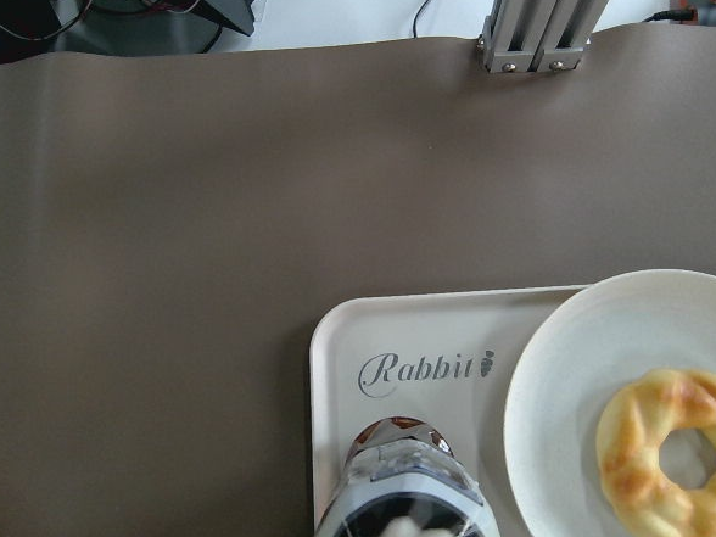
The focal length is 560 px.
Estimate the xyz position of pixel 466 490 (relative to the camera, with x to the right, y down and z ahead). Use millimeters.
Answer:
(41, 83, 212)

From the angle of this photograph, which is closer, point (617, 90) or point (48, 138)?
point (617, 90)

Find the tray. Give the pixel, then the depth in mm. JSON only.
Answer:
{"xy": [346, 375], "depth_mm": 361}

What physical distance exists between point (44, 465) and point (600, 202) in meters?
0.403

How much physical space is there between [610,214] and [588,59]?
0.116 metres

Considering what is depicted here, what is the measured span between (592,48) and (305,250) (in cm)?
25.0

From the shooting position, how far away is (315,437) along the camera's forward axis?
349 millimetres

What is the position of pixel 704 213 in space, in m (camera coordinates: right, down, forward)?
(0.228, -0.036, 0.368)

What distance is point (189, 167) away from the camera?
40.3 cm

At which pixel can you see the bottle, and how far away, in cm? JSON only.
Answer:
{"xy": [403, 509], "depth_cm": 19.2}

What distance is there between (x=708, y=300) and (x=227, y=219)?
31.2 cm

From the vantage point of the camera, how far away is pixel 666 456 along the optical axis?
332mm

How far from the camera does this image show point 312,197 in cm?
39.2

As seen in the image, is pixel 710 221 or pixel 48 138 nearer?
pixel 710 221

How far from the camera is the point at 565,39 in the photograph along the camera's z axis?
14.54 inches

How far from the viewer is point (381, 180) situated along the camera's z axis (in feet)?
1.281

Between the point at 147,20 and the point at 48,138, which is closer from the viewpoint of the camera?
the point at 48,138

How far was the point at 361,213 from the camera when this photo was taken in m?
0.386

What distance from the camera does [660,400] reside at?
12.49 inches
